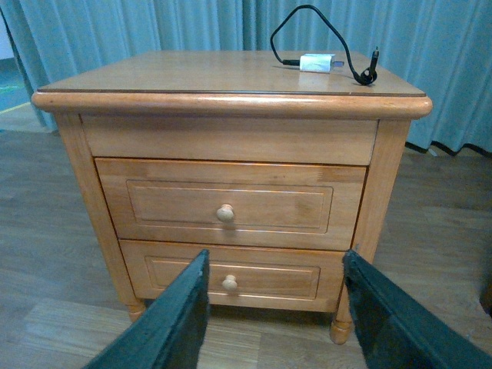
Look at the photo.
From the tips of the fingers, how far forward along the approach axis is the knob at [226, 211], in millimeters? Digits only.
274
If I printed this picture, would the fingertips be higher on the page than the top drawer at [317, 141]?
no
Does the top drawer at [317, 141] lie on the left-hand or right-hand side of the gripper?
right
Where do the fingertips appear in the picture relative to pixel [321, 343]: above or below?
above
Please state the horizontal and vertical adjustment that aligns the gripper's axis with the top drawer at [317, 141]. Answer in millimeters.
right by 77, then down by 68
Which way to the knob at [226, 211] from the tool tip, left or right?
left
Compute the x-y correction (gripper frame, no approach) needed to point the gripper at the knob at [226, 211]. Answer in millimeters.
left by 37, then down by 170
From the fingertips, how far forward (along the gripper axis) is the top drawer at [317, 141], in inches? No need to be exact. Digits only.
11
